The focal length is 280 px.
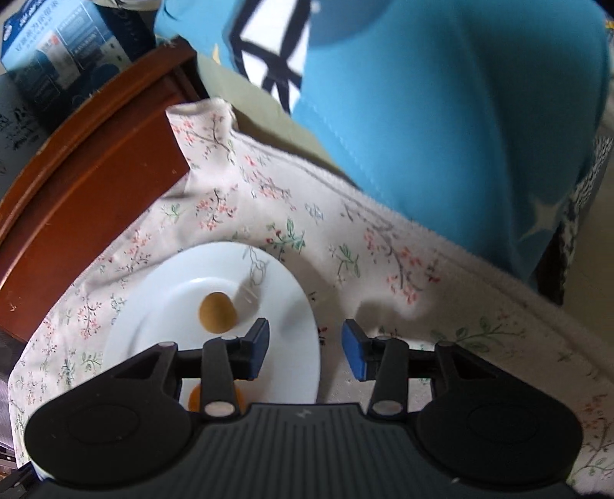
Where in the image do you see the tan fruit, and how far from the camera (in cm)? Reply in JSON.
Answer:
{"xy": [217, 313], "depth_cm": 19.6}

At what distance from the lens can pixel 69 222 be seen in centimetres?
25.3

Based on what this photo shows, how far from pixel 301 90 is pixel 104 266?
0.331 meters

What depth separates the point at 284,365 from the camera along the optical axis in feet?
0.569

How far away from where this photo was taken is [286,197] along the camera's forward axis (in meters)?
0.197

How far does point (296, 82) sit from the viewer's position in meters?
0.096

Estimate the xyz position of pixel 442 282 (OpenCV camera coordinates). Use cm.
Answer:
(5.3, 0.9, 9.9)

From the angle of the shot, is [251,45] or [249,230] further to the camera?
[249,230]

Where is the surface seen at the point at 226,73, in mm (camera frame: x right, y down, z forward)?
(-52, -127, 162)

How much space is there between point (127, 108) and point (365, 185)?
26.7 centimetres

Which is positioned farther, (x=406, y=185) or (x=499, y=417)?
(x=406, y=185)

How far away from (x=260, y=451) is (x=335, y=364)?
0.415 ft

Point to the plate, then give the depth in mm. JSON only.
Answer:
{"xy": [154, 307], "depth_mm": 227}

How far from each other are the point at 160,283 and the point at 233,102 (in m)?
0.170

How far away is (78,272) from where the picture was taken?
296mm

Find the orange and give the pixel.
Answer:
[194, 399]

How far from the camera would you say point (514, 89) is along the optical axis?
4.1cm

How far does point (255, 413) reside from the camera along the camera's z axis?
0.182 feet

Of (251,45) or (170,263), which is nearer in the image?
(251,45)

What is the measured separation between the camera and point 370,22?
5.1cm
